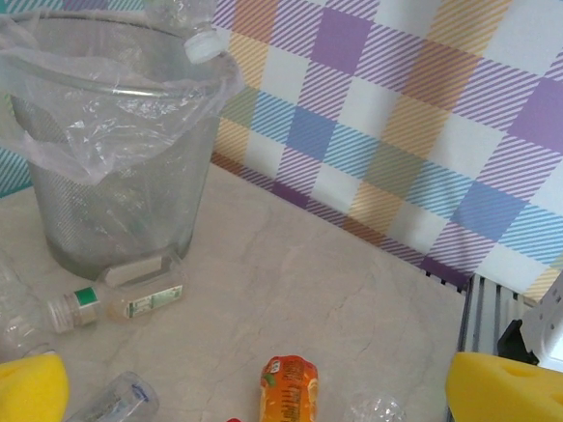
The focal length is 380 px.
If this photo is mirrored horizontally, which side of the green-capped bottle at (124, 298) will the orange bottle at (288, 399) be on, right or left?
Left

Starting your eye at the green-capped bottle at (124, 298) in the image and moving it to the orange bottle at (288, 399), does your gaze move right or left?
Right

